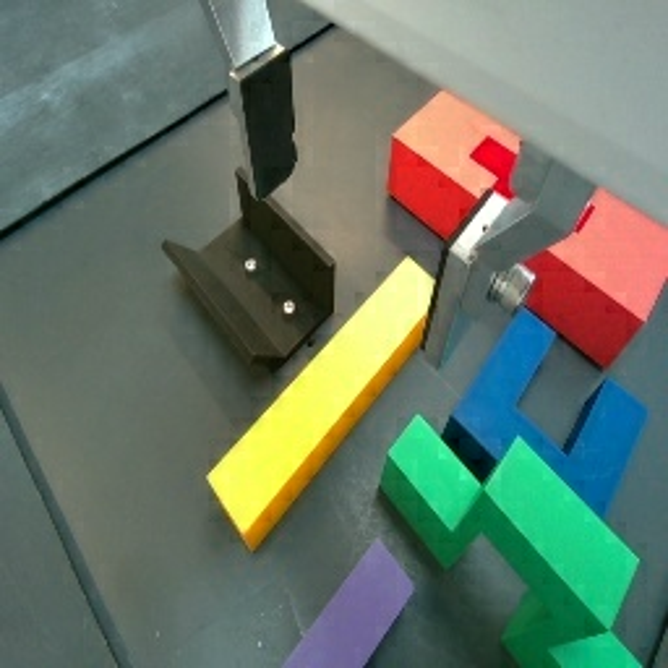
Looking through the camera, the point at [332, 413] is about 27 cm away.
From the viewpoint of this photo, the point at [92, 551] is 27 cm away.
Of the point at [557, 611] and the point at [157, 121], the more remote from the camera is the point at [157, 121].
Between the point at [507, 575] and the point at [348, 199], the greater distance from the camera belongs to the point at [348, 199].
The estimated depth of the point at [103, 147] from the camera is 42 cm.
The direct distance between the point at [507, 575] and the point at [157, 121] works out to 47 cm.
The actual distance between the point at [348, 199] and the point at [557, 611] is close to 32 cm.
